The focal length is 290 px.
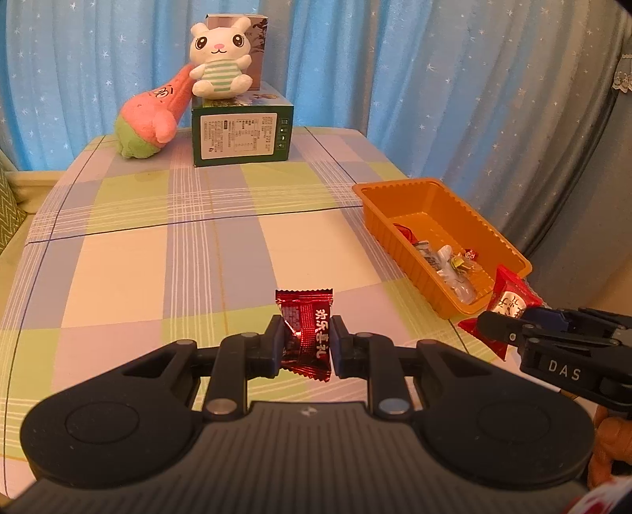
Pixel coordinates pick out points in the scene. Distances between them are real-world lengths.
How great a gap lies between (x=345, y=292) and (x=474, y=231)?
279 millimetres

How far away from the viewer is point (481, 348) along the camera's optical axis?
1.123 ft

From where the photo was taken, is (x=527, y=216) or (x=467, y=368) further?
(x=527, y=216)

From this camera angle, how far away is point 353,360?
0.097 m

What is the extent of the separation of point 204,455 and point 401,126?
1.046 meters

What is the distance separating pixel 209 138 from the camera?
0.530 m

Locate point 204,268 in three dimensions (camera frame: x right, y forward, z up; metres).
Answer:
(-0.139, 0.380, -0.024)

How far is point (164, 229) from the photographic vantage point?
0.418m

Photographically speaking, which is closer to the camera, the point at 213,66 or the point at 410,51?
the point at 213,66

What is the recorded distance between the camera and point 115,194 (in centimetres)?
45.9

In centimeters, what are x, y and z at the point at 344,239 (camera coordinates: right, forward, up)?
(5.7, 46.7, 1.8)

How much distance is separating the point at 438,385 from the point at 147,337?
1.043 feet

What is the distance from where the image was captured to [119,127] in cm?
50.9

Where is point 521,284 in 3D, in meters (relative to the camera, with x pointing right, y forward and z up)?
(0.173, 0.192, -0.028)

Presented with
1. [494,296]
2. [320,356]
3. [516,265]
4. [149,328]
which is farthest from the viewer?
[516,265]

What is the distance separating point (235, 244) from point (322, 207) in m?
0.175

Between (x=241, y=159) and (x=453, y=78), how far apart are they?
0.714m

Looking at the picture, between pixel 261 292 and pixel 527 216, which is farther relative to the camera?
pixel 527 216

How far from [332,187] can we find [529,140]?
2.957 ft

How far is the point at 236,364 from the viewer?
0.261ft

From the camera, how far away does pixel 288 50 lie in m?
0.675

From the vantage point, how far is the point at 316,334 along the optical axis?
14.9 centimetres

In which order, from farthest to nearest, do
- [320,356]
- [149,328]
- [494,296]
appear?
[149,328], [494,296], [320,356]
